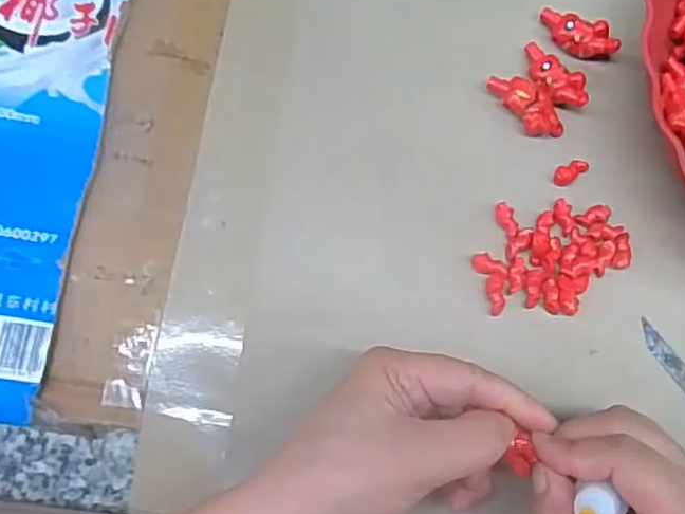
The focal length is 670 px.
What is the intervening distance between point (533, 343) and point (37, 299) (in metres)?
0.22

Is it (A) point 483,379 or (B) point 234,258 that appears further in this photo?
(B) point 234,258

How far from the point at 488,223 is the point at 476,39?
0.320 feet

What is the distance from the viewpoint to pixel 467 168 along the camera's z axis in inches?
13.09

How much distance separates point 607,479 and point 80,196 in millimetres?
260

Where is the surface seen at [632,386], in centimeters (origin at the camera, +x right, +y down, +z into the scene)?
(14.1, 6.2, 30.0)

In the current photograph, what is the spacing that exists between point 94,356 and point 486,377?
0.17m

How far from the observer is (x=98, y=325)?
0.33 m

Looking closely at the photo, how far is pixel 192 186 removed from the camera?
34.1 centimetres

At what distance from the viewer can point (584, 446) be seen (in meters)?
0.24

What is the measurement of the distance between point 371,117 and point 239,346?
0.13 m

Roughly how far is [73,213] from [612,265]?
24.7cm

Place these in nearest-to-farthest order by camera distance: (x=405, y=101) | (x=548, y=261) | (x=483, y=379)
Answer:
1. (x=483, y=379)
2. (x=548, y=261)
3. (x=405, y=101)

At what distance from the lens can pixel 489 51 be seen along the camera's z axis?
34.8 cm

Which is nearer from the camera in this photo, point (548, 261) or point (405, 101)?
point (548, 261)

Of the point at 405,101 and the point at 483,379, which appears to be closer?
the point at 483,379

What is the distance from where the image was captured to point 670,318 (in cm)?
30.5

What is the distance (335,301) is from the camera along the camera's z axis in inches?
12.76

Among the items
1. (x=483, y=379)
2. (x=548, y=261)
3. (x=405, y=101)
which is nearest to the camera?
(x=483, y=379)

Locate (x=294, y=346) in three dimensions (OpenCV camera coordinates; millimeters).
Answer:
(-19, 42, 320)

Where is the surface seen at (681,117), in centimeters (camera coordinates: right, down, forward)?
(16.2, -6.8, 30.2)

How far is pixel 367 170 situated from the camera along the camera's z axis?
13.34 inches

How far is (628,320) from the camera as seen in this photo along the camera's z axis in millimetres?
307
